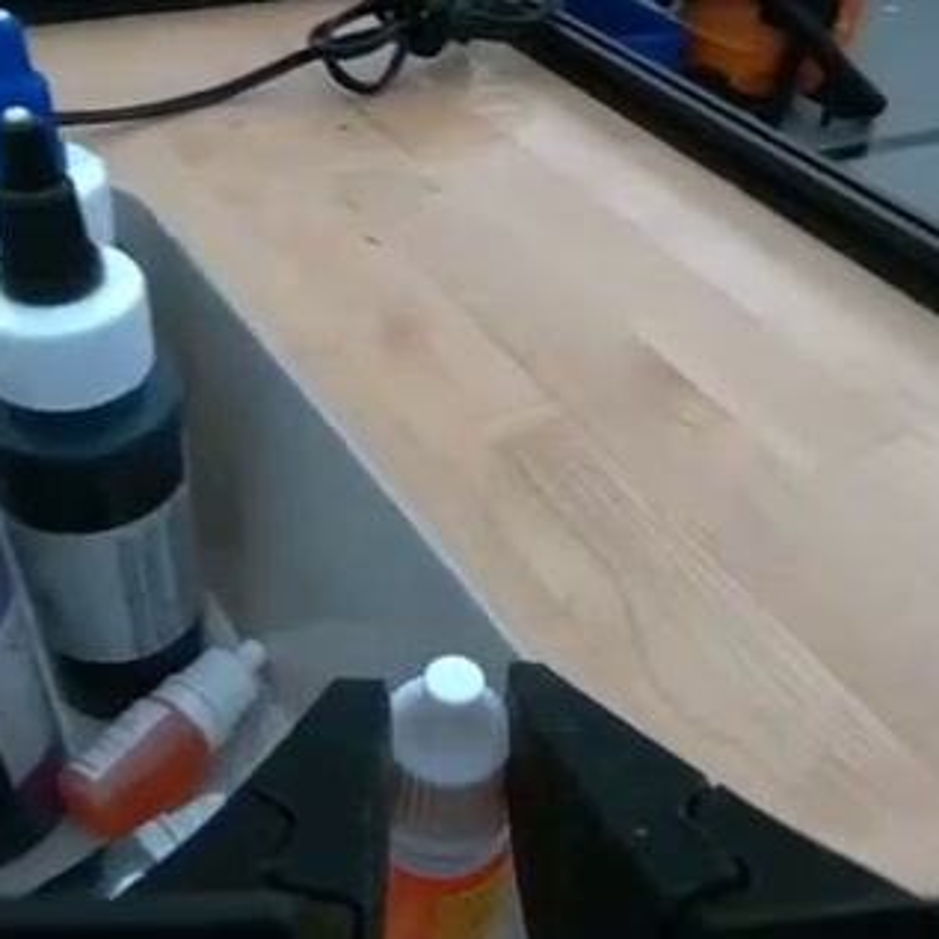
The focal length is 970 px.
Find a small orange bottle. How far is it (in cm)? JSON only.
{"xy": [140, 771], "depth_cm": 17.6}
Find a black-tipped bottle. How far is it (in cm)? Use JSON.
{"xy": [72, 401], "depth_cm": 14.5}
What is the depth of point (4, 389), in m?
0.145
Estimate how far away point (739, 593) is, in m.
0.244
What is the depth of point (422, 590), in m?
0.144
